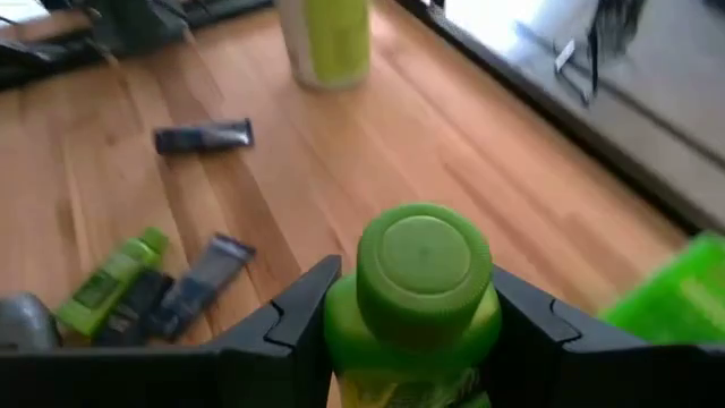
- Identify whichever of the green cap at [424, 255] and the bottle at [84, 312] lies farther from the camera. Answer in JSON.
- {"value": "bottle"}
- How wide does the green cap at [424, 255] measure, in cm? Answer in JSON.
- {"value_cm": 2.2}
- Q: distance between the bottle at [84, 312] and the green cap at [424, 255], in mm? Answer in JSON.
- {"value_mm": 334}
